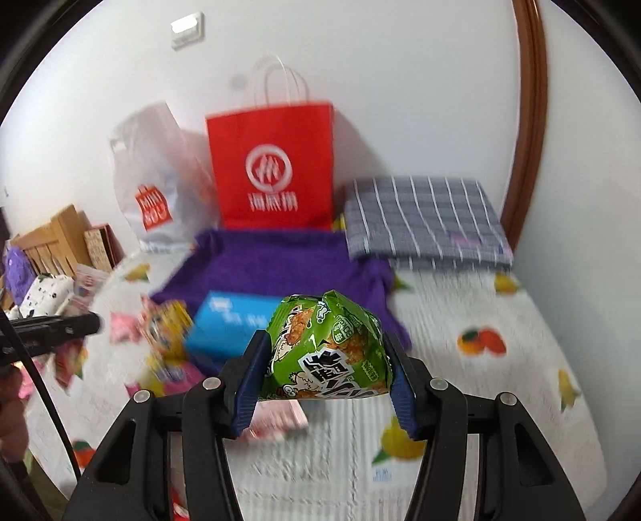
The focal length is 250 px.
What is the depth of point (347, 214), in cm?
45.4
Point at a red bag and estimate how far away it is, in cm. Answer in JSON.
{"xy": [272, 156], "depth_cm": 39.1}
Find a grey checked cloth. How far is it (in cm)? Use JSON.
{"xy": [435, 223], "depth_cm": 44.8}
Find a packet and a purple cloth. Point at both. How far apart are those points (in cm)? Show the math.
Packet: pixel (328, 351), depth ≈ 8.5 cm
Purple cloth: pixel (259, 263), depth ≈ 43.1 cm
Offset in the image plane ≈ 12.9 cm
Depth offset = 43.1 - 8.5 = 34.6 cm
Total distance = √(offset in the image plane² + depth offset²) = √(12.9² + 34.6²) = 36.9 cm
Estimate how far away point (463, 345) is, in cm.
28.2
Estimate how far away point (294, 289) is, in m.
0.37
